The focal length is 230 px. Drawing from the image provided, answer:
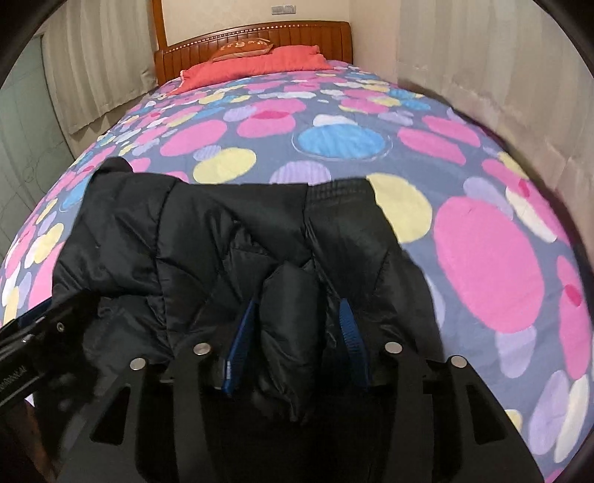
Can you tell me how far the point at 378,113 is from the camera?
0.426 metres

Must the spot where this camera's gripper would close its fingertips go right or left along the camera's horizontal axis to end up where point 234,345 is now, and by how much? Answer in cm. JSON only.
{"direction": "left", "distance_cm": 2.6}

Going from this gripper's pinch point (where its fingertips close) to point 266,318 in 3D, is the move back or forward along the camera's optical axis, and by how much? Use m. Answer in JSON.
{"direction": "back", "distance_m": 0.021}

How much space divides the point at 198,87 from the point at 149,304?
1.357m

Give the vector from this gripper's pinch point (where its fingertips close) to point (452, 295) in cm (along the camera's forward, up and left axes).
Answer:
(3.0, -0.3, -12.8)

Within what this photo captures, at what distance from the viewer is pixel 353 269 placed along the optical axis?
116 mm

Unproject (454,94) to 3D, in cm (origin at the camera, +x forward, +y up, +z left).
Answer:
(41.8, 43.5, -43.2)

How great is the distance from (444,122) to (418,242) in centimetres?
44.4

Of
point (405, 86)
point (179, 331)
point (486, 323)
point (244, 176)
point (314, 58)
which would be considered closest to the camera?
point (179, 331)

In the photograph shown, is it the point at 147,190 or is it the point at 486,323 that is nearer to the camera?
the point at 147,190

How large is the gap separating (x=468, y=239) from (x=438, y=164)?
150mm

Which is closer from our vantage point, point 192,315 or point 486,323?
point 192,315

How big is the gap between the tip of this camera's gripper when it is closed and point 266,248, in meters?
0.043

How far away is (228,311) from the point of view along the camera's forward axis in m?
0.114

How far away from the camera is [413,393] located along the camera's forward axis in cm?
5.1

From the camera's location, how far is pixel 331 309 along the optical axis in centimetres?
11.8

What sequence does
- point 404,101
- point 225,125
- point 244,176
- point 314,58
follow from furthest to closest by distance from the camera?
point 314,58, point 404,101, point 225,125, point 244,176

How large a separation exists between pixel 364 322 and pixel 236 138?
390 mm

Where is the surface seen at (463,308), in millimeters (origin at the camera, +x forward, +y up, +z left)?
(151, -50, -137)

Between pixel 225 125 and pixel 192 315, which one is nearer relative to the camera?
pixel 192 315

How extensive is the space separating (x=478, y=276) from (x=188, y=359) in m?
0.231

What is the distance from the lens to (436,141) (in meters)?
0.339

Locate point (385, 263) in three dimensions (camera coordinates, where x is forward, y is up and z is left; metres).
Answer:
(0.108, -0.007, -0.042)

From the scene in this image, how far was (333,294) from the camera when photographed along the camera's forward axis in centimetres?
12.3

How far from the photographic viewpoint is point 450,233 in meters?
0.199

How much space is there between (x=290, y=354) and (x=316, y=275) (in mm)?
45

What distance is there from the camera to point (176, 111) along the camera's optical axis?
0.602 meters
